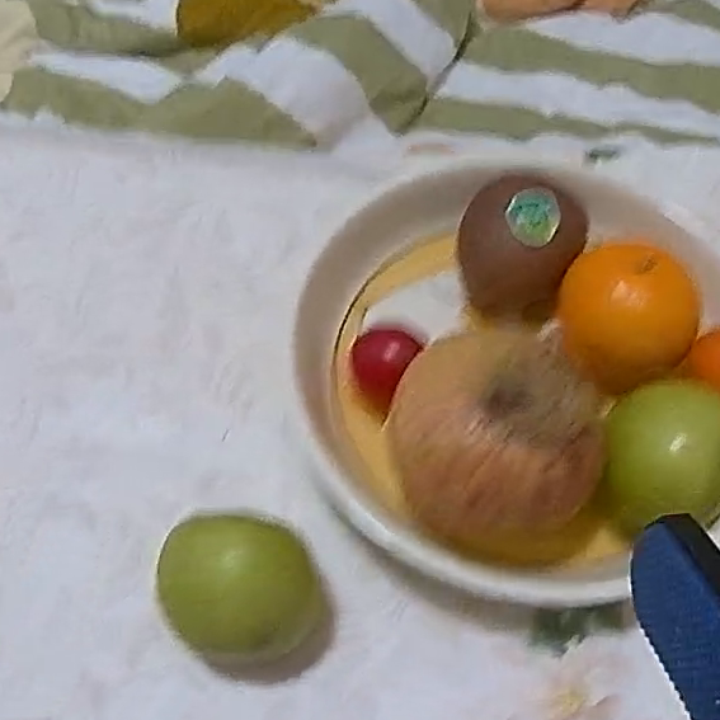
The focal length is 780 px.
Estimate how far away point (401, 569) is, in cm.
26.4
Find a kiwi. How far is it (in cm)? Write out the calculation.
Pixel: (521, 235)
Edge pixels: (476, 309), (552, 181)
Apparent size = √((552 − 476)² + (309 − 181)²) = 149 px
Real size ≈ 6.1 cm
Depth = focal length × real size / apparent size = 780 × 6.1 / 149 = 31.9 cm
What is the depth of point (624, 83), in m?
0.714
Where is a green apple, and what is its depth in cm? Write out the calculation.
Pixel: (238, 586)
Edge pixels: (156, 587), (320, 587)
Apparent size = 320 − 156 = 164 px
Real size ≈ 5.0 cm
Depth = focal length × real size / apparent size = 780 × 5.0 / 164 = 23.8 cm
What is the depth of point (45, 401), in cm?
31.2
